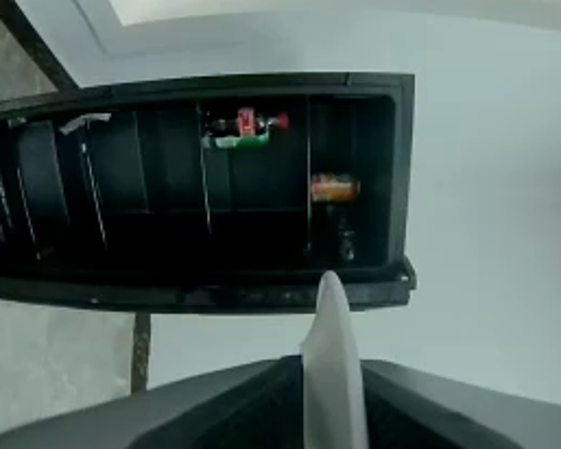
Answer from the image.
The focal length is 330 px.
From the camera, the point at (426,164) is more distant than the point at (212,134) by 0.85m.
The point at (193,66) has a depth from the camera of 0.93m.
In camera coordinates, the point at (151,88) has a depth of 0.50m.
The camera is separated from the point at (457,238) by 1.55m.
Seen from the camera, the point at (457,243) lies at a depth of 1.54m.
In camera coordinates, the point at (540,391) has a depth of 1.27m.
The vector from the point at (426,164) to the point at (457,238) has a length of 0.43m.
